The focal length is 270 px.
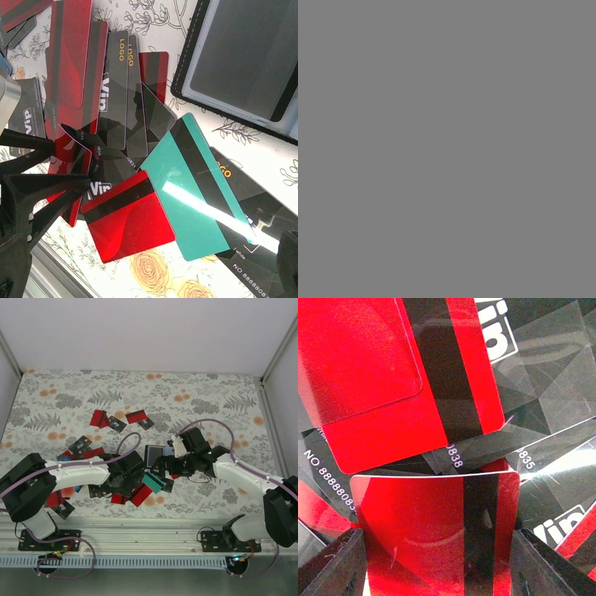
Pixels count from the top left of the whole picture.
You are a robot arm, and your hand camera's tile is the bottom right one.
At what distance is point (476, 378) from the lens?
7.8 centimetres

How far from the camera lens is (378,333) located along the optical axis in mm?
73

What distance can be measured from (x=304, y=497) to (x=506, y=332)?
83 millimetres

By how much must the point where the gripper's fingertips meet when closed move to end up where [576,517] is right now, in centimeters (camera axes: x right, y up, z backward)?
(4.8, 0.9, -0.1)

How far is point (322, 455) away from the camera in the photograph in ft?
0.276

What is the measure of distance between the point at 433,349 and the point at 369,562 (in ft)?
0.247

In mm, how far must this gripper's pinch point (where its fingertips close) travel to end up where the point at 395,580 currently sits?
21

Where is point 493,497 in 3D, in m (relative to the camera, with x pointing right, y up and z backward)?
(0.015, -0.016, -0.087)

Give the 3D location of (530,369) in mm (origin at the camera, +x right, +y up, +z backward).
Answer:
(24, 22, -79)

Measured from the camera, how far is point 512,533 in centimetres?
9.3

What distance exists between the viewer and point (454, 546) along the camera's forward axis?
92mm

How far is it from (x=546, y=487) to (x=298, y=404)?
84 mm

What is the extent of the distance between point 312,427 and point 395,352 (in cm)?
3.5

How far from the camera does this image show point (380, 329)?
73 mm

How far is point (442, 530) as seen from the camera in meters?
0.090

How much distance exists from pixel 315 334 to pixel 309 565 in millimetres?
62

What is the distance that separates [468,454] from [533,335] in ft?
0.128

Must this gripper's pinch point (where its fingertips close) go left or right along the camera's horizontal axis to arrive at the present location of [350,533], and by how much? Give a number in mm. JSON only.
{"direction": "left", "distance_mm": 29}

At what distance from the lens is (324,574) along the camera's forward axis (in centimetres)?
6.3

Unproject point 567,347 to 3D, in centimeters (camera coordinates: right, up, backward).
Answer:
(3.5, 2.8, -7.8)

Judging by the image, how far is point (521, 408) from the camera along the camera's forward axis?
0.270 feet
